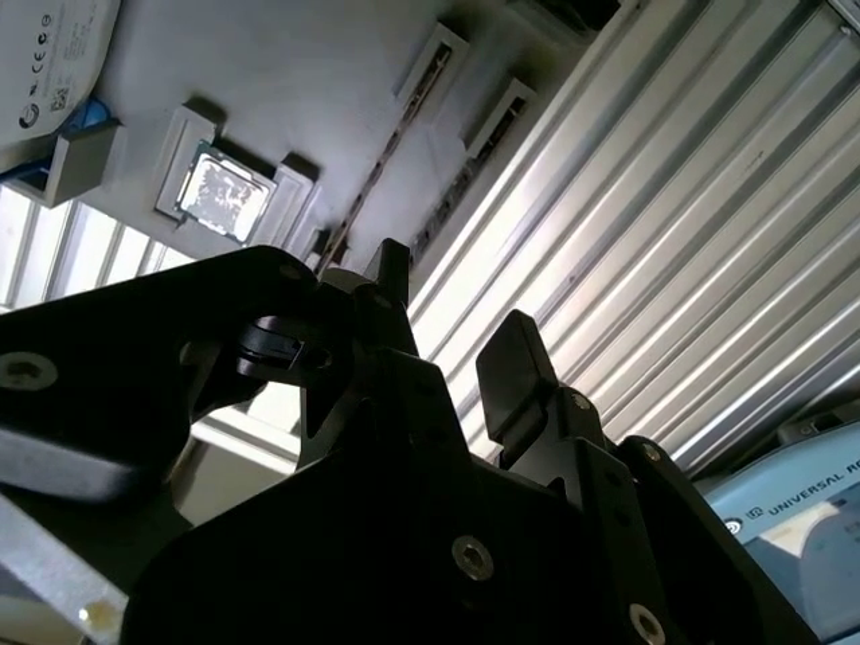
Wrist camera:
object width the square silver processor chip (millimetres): 36
